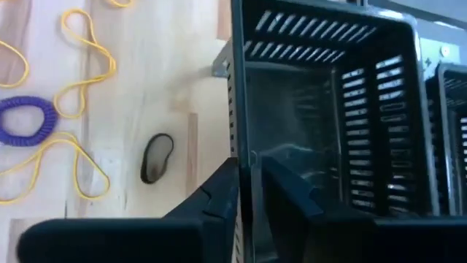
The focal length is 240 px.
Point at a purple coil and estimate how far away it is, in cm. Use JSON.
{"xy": [12, 139], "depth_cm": 22.6}
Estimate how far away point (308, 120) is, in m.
0.20
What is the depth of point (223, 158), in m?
0.29
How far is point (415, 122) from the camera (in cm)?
16.4
